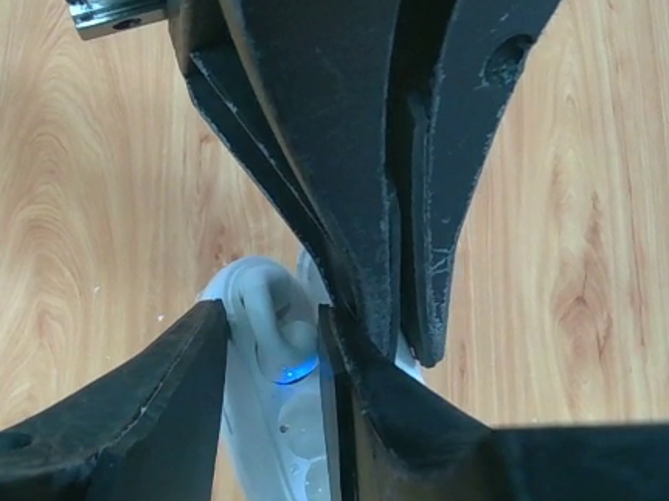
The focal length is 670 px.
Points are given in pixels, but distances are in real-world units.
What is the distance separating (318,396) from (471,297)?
0.344m

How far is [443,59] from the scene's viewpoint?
8.8 cm

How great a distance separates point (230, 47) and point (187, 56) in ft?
0.037

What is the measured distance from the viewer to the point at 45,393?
0.353 meters

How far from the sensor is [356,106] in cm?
8.9

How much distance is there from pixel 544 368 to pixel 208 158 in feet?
0.918

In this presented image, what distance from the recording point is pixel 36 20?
1.282 ft

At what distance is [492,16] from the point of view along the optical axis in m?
0.084

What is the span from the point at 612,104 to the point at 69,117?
43.6cm

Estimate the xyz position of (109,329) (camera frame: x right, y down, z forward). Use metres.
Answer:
(-0.128, 0.045, 0.373)

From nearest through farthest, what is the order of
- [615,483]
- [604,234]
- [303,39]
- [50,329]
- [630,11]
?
1. [615,483]
2. [303,39]
3. [50,329]
4. [604,234]
5. [630,11]

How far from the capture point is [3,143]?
1.213 ft

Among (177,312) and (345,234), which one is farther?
(177,312)

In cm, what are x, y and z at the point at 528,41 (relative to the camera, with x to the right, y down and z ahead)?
(2.7, -2.9, 9.3)

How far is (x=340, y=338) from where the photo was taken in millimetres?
119

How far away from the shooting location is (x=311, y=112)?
8.7 cm

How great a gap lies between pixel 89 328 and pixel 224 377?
25.0 centimetres

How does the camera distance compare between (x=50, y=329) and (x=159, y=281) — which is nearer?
(x=50, y=329)

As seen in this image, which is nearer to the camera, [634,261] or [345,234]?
[345,234]

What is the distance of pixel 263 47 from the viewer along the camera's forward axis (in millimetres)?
73

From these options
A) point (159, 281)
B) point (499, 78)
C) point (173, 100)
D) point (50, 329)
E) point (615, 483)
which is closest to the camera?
point (615, 483)

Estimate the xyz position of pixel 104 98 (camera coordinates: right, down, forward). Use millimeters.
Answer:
(-141, -93, 399)

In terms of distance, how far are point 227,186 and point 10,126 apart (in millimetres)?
131
